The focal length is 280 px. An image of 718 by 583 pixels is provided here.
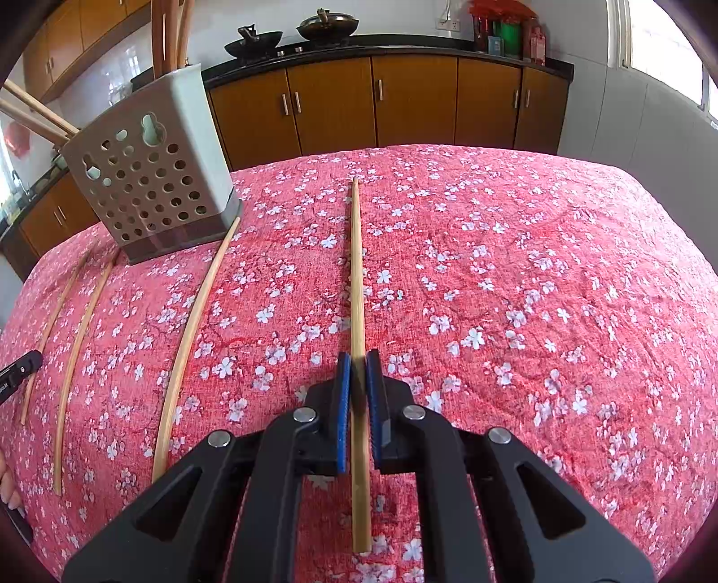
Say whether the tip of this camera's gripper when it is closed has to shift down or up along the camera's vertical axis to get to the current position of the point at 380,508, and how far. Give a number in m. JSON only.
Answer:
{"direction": "down", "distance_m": 0.048}

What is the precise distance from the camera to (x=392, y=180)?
0.787 feet

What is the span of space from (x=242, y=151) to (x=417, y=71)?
91.0 cm

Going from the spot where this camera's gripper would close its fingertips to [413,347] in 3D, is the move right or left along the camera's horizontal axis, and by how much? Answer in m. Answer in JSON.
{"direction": "right", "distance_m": 0.025}

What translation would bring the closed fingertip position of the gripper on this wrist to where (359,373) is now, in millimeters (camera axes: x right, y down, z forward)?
(-1, 0, -10)

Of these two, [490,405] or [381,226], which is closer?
[490,405]

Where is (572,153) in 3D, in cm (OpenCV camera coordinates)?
(124.0, -80.1, 109.6)

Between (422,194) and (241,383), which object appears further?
(422,194)

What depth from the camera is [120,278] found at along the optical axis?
0.187 metres

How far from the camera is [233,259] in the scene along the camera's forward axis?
18.4cm

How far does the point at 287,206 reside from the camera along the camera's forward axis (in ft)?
0.733

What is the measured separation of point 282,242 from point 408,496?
0.172 m

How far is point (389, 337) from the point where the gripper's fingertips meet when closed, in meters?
0.021

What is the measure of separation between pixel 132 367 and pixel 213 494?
14.0 centimetres

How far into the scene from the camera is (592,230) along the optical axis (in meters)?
0.184

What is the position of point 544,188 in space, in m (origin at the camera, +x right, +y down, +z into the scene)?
(0.197, -0.110, 0.231)

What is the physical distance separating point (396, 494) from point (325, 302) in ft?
0.341

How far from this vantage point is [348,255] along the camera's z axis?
17.6 centimetres

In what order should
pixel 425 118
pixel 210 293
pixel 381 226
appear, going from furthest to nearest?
pixel 425 118 → pixel 381 226 → pixel 210 293

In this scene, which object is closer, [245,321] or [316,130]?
[245,321]

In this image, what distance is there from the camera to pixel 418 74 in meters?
0.945

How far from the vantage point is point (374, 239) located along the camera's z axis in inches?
7.27

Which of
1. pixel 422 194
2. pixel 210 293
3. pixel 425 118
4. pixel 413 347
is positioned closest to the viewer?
pixel 413 347

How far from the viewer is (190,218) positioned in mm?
185

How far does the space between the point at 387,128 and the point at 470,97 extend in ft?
1.506

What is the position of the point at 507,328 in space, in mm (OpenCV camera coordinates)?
(78, 20, 131)

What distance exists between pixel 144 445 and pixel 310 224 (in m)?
0.186
